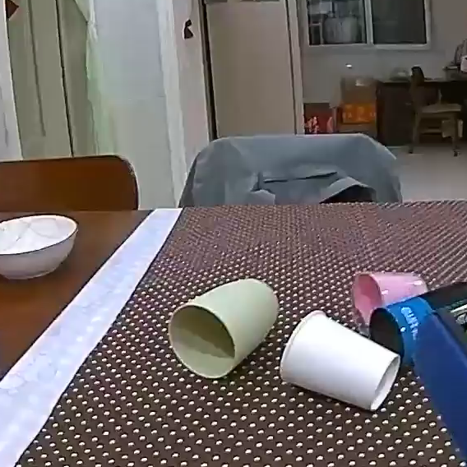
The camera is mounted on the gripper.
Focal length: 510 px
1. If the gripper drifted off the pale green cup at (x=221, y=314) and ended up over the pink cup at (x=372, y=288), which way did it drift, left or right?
Right.
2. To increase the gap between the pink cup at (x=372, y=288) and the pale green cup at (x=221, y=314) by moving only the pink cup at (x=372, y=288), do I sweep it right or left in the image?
Right.
